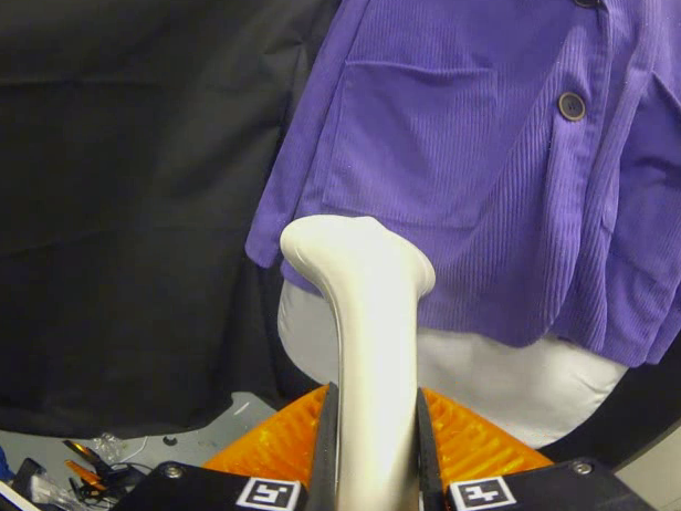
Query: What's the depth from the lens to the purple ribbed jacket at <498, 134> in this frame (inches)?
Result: 9.1 inches.
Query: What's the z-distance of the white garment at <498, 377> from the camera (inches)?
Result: 9.7 inches.
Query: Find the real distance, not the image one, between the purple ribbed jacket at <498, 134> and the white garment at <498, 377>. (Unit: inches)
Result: 8.3 inches.
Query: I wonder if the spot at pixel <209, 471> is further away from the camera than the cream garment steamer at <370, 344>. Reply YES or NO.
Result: NO.
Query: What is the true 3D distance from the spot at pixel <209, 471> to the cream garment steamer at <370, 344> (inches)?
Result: 3.1 inches.
